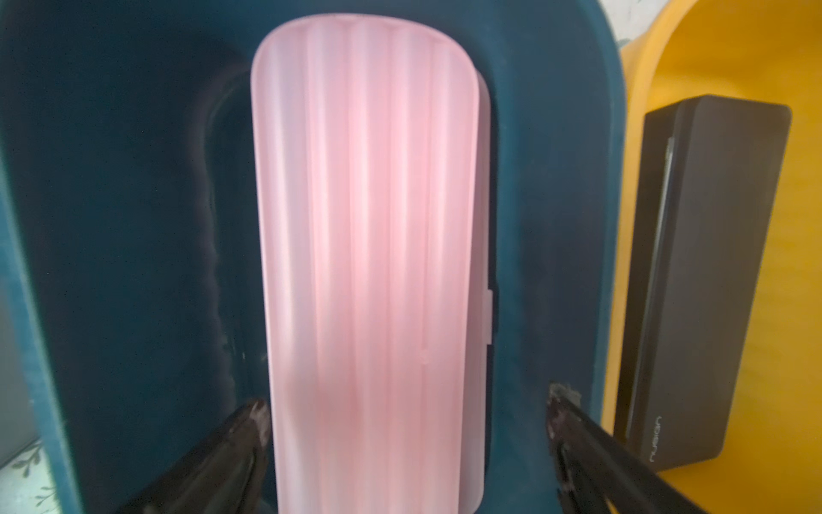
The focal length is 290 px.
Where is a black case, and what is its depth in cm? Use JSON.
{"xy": [703, 276], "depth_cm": 15.8}
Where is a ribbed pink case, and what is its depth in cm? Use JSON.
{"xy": [369, 249], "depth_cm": 10.1}
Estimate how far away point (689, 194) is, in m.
0.15
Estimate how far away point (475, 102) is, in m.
0.10
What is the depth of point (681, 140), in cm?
14.3
